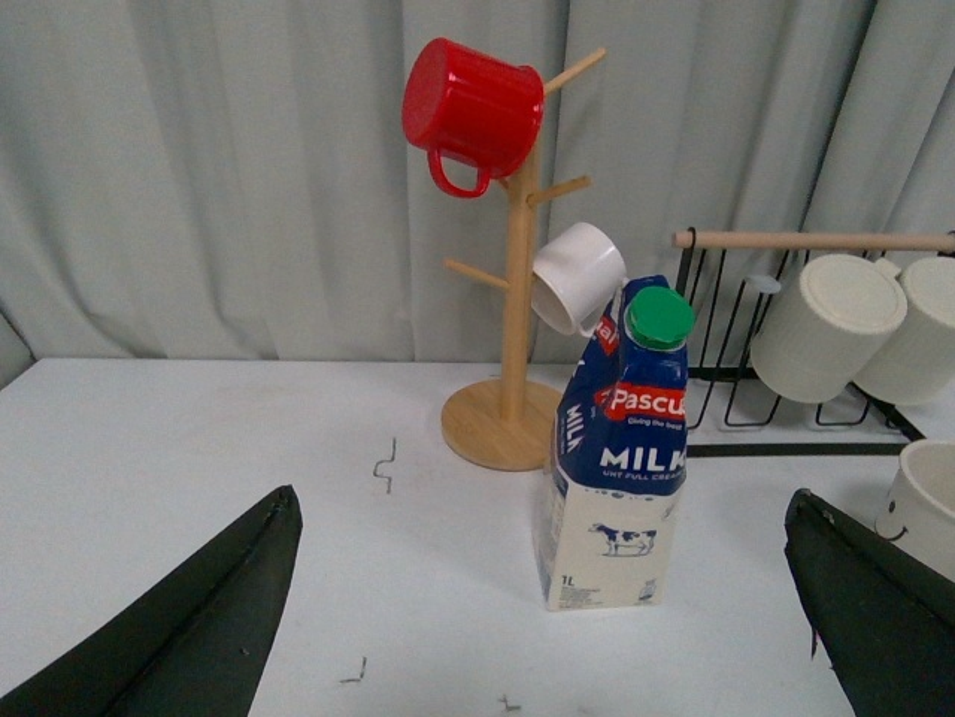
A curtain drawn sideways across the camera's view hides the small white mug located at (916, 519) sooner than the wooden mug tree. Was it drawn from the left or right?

right

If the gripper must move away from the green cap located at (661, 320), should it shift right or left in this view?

left

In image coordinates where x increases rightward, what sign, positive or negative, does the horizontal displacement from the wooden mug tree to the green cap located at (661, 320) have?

positive

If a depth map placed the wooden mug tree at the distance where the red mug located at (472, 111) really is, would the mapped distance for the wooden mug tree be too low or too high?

too low

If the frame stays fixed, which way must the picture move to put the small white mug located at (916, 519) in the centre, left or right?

left

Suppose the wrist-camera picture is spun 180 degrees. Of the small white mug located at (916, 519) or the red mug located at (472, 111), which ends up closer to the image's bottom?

the red mug

